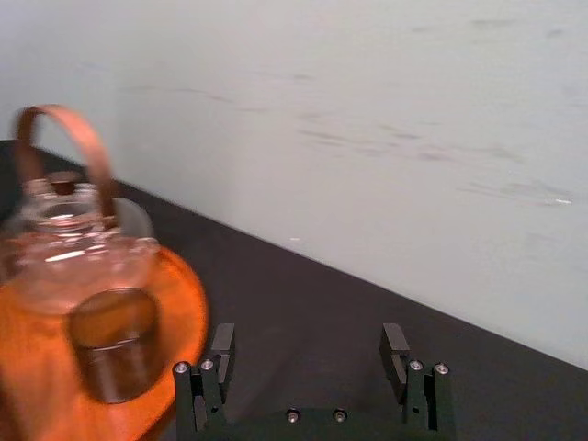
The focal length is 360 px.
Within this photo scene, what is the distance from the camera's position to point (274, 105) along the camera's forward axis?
1.406 ft

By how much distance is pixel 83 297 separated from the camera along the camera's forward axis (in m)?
0.332

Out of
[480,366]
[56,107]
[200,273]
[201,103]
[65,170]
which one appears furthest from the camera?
[65,170]

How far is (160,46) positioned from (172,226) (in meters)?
0.248

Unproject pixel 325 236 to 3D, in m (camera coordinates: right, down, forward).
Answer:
(0.037, 0.013, 0.458)

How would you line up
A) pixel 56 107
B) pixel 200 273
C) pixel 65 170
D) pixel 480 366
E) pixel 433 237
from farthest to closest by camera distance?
pixel 65 170 > pixel 200 273 > pixel 433 237 > pixel 480 366 > pixel 56 107

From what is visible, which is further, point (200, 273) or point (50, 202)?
point (200, 273)

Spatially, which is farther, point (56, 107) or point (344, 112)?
point (344, 112)

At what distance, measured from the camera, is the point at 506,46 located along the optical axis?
29.5 centimetres

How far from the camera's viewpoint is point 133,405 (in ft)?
0.899

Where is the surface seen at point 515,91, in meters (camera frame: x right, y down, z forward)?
(0.185, -0.114, 0.302)

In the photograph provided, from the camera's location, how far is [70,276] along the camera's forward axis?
324 millimetres

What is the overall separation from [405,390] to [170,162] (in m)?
0.508

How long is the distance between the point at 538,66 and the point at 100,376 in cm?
41.0

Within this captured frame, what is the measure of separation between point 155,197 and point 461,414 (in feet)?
1.729

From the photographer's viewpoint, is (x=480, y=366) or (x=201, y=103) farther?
(x=201, y=103)

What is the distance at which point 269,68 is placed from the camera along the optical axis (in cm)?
41.4

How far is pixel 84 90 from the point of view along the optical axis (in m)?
0.613

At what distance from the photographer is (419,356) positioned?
0.346m

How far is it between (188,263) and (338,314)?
0.639ft

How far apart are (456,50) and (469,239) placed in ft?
0.589

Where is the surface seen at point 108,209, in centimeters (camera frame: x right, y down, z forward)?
(-16.6, -1.4, 31.9)

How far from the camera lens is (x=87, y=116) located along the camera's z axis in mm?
635
